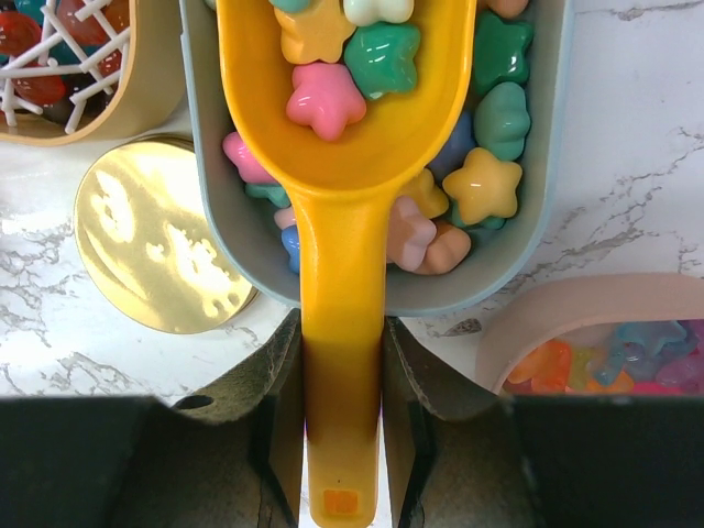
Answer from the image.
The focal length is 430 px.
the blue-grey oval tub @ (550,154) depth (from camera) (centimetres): 11.8
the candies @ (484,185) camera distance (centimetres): 12.9
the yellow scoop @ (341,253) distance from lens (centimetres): 10.8
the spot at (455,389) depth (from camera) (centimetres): 8.1
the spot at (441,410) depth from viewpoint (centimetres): 6.7
